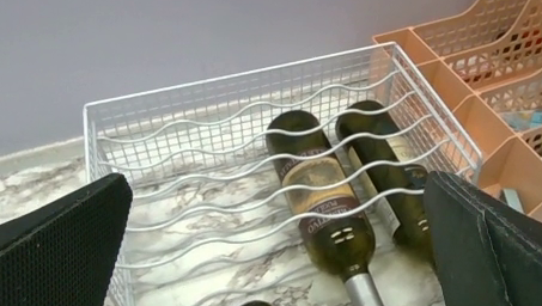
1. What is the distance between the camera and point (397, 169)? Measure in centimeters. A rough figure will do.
Around 57cm
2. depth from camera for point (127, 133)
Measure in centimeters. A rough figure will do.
Around 74cm
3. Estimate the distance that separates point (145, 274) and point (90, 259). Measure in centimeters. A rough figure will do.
Around 49cm
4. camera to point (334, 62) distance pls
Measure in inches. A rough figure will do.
Around 31in
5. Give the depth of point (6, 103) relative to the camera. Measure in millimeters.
Around 671mm
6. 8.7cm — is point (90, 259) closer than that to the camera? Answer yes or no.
No
